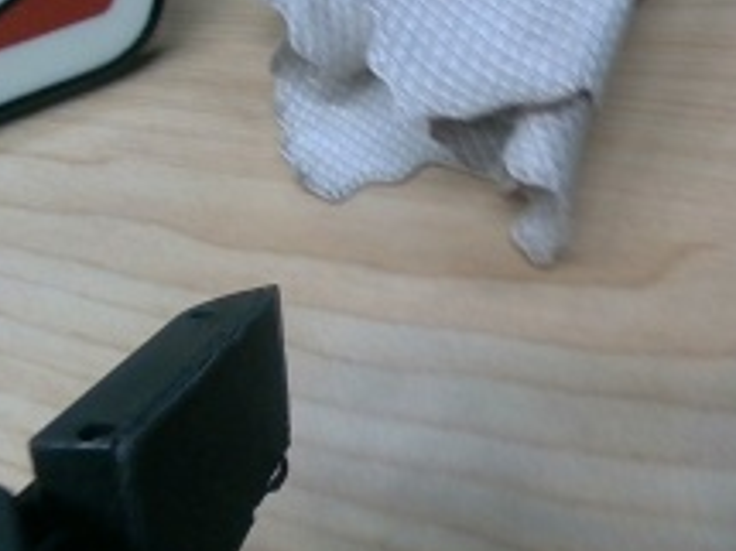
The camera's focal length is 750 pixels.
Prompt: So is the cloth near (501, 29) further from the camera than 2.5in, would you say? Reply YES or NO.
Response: YES.

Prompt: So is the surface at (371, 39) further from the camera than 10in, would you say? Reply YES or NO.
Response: NO.

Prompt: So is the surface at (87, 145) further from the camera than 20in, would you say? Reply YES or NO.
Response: NO.

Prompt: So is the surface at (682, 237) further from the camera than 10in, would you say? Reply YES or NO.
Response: NO.

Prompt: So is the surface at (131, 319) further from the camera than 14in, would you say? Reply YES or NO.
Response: NO.

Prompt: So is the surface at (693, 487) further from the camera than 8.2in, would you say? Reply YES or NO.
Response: NO.

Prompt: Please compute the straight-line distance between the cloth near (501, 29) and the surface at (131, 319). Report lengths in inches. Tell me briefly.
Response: About 3.5in, straight-line.

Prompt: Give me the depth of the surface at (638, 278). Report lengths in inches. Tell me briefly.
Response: About 5.3in from the camera.

